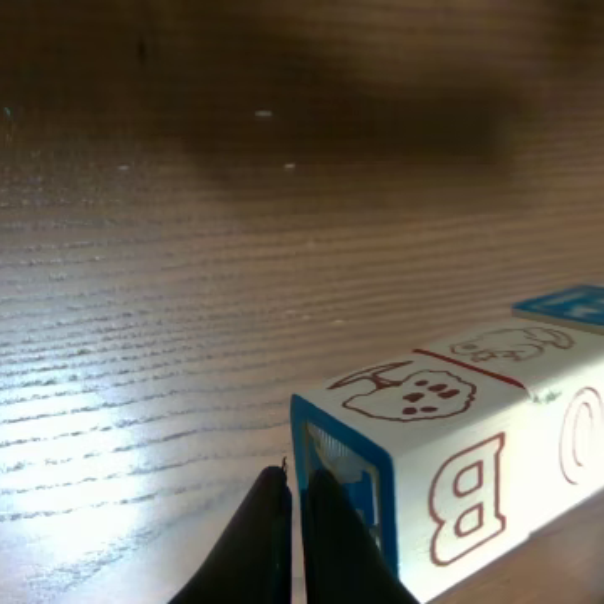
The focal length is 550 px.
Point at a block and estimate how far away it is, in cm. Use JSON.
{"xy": [460, 435], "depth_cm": 8.8}
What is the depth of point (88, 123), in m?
0.145
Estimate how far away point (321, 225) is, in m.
0.183
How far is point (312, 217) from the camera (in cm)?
18.1
